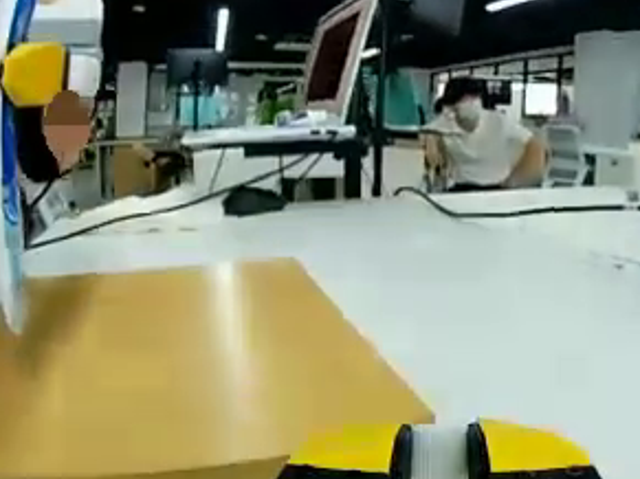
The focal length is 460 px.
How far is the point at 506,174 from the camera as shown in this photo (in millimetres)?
2294

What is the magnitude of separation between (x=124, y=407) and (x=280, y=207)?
1.830 feet

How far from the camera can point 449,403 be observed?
19.8 centimetres

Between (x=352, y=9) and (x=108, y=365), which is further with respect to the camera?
(x=352, y=9)

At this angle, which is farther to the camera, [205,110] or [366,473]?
[205,110]

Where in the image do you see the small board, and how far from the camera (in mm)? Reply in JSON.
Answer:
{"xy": [130, 390], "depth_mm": 168}

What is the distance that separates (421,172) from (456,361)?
205.7 centimetres

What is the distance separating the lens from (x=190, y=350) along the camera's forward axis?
0.665 feet

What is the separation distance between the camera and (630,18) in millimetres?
4132

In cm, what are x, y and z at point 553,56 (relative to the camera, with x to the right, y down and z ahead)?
(304.5, -251.1, 534.2)

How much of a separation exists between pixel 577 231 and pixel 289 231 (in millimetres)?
356

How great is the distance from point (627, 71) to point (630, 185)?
9.335 ft

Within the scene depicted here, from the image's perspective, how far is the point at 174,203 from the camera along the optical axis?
2.274ft

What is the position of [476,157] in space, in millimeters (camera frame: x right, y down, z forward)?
(793, -426, 2264)

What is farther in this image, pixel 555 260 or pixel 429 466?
pixel 555 260

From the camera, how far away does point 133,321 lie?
0.232m

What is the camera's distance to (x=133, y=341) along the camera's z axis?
209mm

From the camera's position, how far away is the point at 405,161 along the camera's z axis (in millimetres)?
2176
